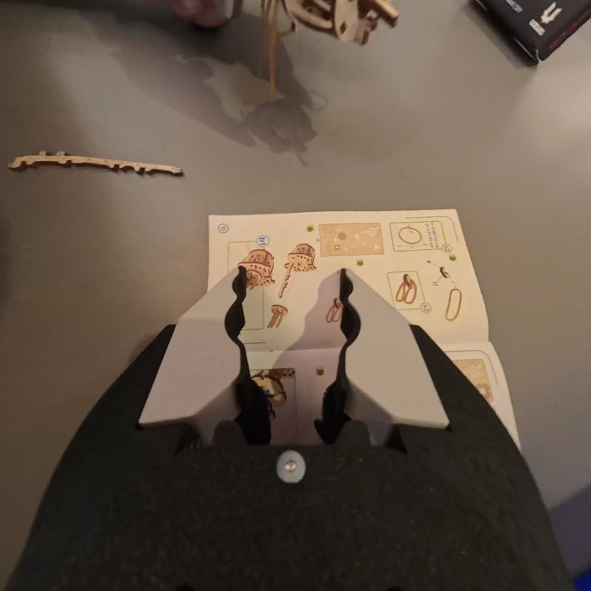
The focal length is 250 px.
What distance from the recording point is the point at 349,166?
176 millimetres

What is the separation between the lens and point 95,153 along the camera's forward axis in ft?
0.580

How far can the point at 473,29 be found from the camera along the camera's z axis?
0.213 m

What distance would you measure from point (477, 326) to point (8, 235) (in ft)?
0.980

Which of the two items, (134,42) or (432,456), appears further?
(134,42)

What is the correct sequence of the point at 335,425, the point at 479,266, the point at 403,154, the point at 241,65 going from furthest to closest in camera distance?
the point at 241,65
the point at 403,154
the point at 479,266
the point at 335,425

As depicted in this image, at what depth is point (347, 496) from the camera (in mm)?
45

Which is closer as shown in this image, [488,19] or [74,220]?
[74,220]

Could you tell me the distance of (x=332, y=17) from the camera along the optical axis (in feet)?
0.350

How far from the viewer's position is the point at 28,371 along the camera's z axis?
0.454ft

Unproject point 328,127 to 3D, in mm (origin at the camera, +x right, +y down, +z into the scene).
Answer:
(24, -125, 185)

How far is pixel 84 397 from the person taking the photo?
136 millimetres

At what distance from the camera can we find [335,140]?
0.182m

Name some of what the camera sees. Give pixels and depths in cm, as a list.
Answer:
- worktop [416, 128]: 18.6 cm
- instruction sheet [351, 236]: 16.3 cm

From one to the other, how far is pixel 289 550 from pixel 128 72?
11.75 inches

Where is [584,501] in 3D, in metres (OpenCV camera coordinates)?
(0.146, 0.104, 0.125)

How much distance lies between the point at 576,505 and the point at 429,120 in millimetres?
250

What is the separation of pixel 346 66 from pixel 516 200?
0.167 metres
